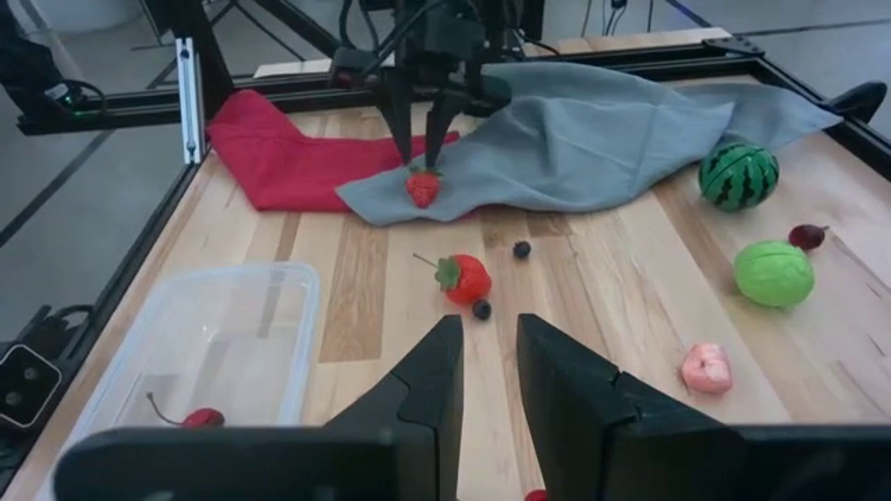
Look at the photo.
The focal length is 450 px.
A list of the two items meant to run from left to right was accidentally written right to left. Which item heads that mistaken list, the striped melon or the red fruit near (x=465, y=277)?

The striped melon.

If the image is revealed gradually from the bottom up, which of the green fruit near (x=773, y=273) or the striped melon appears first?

The green fruit.

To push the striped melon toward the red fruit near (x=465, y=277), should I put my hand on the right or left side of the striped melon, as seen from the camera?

Right.

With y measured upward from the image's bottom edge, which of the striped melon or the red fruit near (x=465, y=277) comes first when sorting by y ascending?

The red fruit.

